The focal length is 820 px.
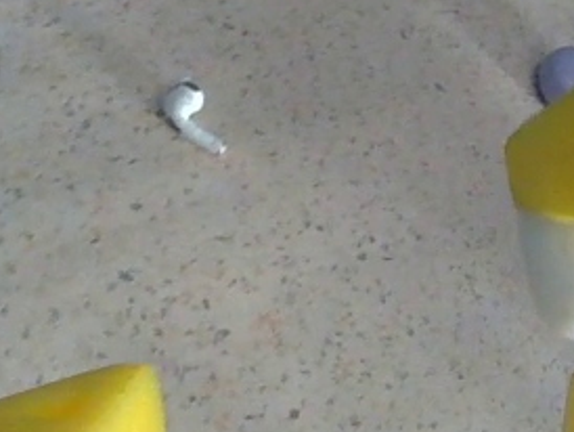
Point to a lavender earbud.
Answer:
[566,68]

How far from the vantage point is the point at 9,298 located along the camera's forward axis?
0.26m

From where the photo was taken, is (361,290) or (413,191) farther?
(413,191)

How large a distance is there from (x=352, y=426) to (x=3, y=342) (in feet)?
0.40

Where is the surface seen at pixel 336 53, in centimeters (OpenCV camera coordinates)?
(2.3, -7.6, 37.3)

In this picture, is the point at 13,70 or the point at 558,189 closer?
the point at 558,189

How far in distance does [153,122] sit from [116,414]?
23.8 cm

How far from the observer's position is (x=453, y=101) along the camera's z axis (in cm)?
39.6

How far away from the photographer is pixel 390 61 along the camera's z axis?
388 millimetres

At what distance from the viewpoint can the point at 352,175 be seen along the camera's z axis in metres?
0.35

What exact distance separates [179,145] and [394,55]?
13.1 cm

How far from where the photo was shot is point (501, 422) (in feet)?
1.09

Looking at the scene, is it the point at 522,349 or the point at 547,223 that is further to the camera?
the point at 522,349

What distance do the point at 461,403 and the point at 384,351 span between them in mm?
38

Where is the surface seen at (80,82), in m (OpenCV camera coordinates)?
(-0.076, -0.050, 0.306)

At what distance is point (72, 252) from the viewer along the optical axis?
10.99 inches

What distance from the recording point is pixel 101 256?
283 mm

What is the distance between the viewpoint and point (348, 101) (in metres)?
0.36
